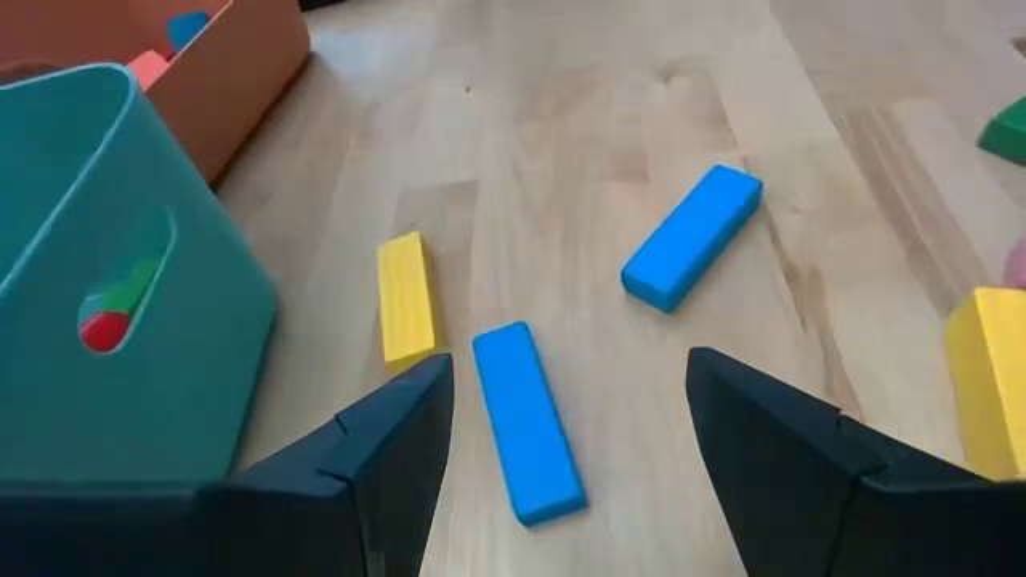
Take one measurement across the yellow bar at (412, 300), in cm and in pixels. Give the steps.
Physical span ≈ 2.7 cm
Endpoints: (378, 304), (434, 298)
Apparent span = √((434 - 378)² + (304 - 298)²) = 56 px
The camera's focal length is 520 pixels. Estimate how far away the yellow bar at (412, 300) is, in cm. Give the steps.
Distance = focal length × physical span / apparent span = 520 × 2.7 / 56 = 25.1 cm
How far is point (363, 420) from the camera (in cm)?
7.4
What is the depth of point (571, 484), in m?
0.175
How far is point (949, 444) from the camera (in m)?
0.166
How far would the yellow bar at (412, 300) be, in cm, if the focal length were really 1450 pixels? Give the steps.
Distance = focal length × physical span / apparent span = 1450 × 2.7 / 56 = 69.9 cm
